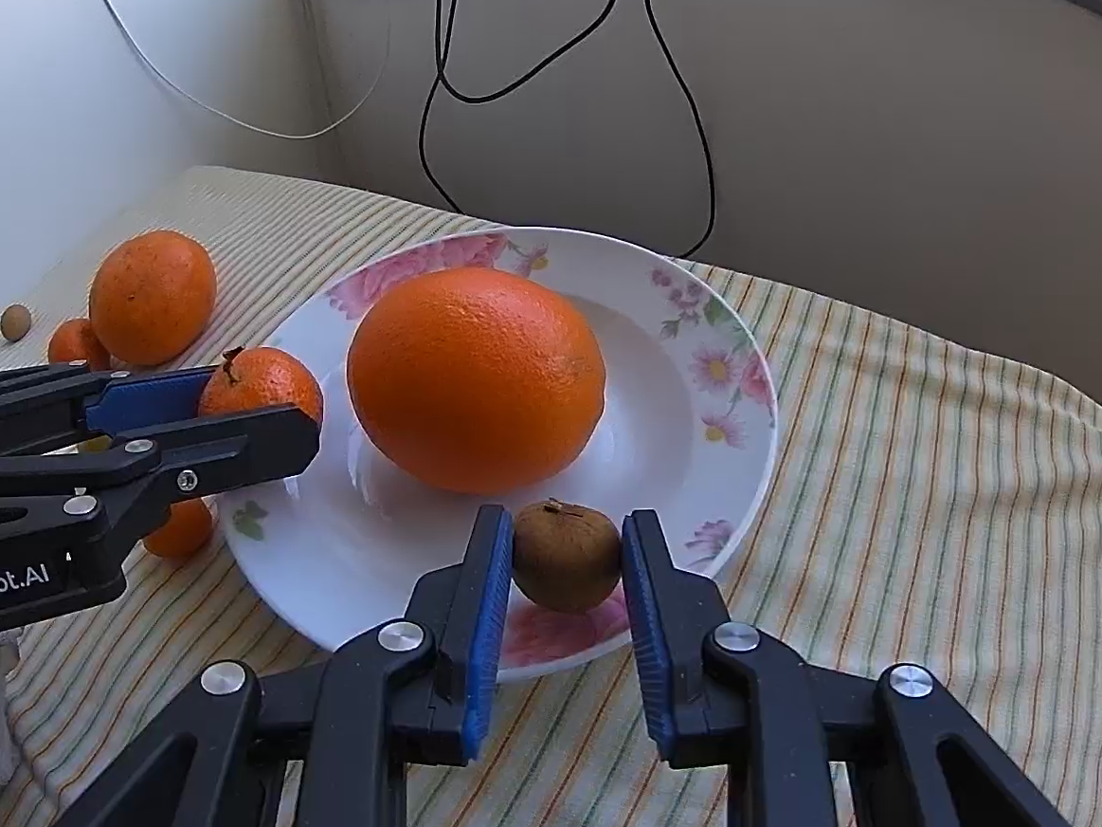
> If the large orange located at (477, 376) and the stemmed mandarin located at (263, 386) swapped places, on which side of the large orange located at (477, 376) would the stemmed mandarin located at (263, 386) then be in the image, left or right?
Right.
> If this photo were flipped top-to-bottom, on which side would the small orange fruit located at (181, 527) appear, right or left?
Left.
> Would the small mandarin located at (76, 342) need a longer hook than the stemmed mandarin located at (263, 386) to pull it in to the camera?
Yes.
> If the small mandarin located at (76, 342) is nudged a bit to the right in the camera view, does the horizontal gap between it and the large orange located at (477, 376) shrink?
Yes.
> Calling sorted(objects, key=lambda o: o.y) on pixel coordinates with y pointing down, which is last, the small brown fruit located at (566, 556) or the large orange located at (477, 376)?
The small brown fruit.
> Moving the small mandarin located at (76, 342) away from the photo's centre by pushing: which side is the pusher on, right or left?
Right.
